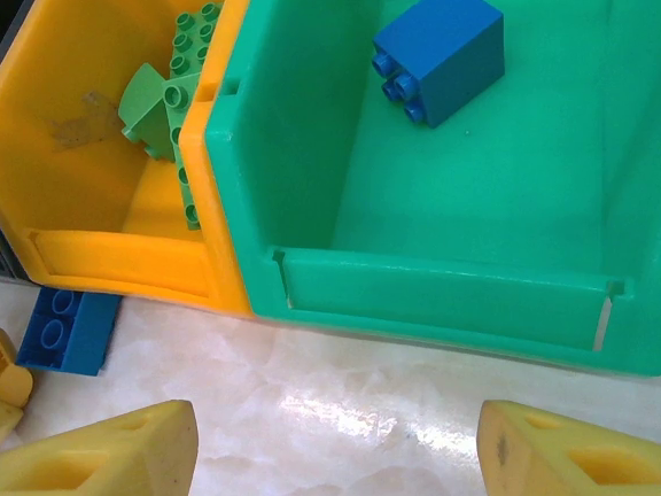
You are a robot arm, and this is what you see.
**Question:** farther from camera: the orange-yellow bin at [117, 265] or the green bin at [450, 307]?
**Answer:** The orange-yellow bin.

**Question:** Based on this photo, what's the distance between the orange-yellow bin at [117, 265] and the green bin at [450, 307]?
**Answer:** 130 millimetres.

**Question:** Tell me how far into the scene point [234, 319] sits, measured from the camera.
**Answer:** 198 millimetres.

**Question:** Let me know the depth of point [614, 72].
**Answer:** 155 millimetres.

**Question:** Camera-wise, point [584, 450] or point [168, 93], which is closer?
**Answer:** Point [584, 450].

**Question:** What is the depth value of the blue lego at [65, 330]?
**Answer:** 205 millimetres.

